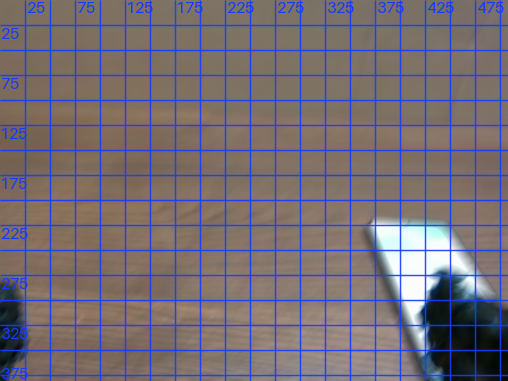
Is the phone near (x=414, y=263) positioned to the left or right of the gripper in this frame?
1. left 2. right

2. right

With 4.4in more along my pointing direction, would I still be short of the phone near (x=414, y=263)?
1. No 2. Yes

2. Yes

